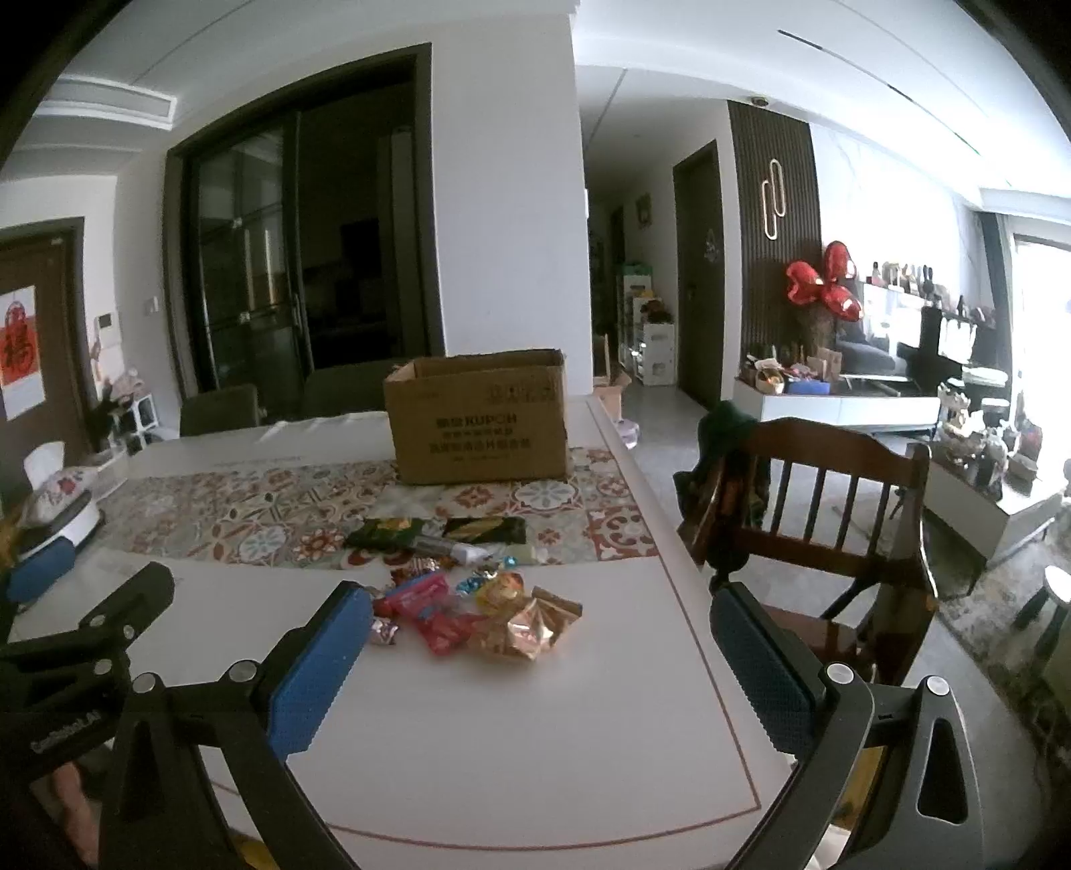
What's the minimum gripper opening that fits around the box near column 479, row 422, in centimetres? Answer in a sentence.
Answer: The width across the box near column 479, row 422 works out to 22.5 centimetres.
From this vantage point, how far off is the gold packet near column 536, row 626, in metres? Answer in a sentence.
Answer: The gold packet near column 536, row 626 sits 0.283 metres from the camera.
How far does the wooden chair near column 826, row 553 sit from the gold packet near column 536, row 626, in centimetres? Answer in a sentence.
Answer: The gold packet near column 536, row 626 and the wooden chair near column 826, row 553 are 48.1 centimetres apart.
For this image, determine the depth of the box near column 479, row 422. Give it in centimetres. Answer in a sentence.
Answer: The box near column 479, row 422 appears at a camera distance of 51.0 centimetres.
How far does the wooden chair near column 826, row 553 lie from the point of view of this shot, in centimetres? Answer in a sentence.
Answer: Looking through the camera, the wooden chair near column 826, row 553 is about 50.0 centimetres away.
